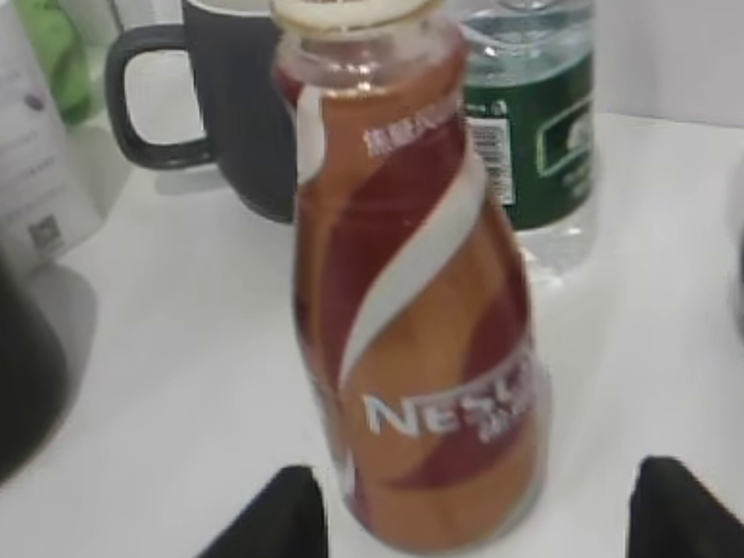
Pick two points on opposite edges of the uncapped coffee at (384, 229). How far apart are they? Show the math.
Actual span ~ 4.5 cm
Endpoints: (295, 245), (501, 210)
Apparent span = sqrt((501 - 295)**2 + (245 - 210)**2) = 209 px
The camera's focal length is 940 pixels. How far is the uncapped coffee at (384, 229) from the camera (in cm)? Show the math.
Depth = focal length * actual span / apparent span = 940 * 4.5 / 209 = 20.2 cm
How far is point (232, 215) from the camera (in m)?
0.38
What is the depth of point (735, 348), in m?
0.29
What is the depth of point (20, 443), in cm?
28.5
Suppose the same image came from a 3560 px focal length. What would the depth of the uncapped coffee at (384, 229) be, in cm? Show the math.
Depth = focal length * actual span / apparent span = 3560 * 4.5 / 209 = 76.7 cm
